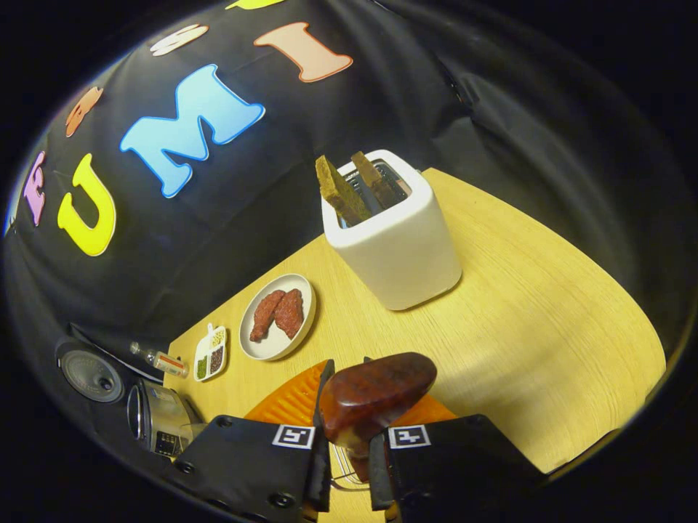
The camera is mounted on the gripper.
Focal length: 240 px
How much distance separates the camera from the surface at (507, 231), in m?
Its depth is about 0.301 metres.

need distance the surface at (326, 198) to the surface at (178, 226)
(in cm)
Estimated: 55.3 centimetres.

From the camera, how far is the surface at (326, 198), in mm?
Maybe 204 millimetres.

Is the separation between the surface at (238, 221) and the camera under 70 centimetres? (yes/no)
Yes

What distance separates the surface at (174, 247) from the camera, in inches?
The surface at (174, 247) sits about 21.1 inches away.

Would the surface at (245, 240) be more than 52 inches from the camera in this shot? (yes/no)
No

